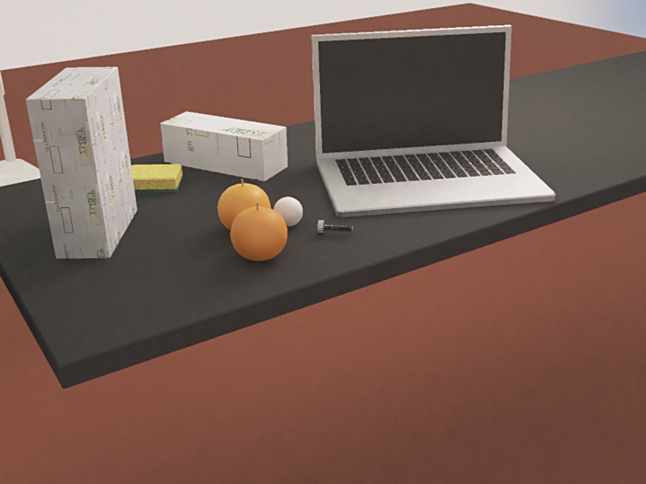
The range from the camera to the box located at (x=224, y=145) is 1.2 metres.
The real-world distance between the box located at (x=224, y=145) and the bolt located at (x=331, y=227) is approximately 0.3 metres.
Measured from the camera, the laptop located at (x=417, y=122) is 1.3 metres away.
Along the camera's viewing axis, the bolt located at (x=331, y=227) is 1.0 metres out.
